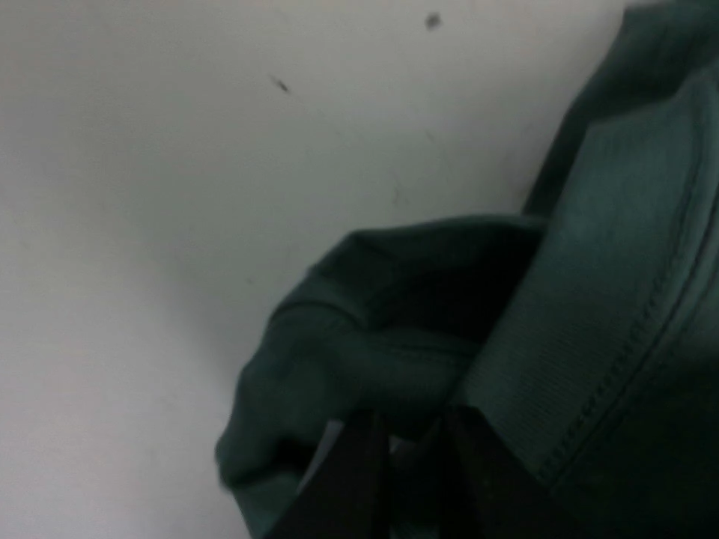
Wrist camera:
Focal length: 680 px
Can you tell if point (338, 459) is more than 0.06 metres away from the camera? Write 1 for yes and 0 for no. 1
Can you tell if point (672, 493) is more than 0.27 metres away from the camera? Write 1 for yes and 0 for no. 0
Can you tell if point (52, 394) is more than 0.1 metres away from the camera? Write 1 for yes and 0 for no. 1
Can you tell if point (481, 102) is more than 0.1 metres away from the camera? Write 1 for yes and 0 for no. 1
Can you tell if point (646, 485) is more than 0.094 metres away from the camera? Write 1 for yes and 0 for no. 1
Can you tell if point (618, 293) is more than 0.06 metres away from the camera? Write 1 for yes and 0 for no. 1
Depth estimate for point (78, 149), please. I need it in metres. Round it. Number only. 0.26
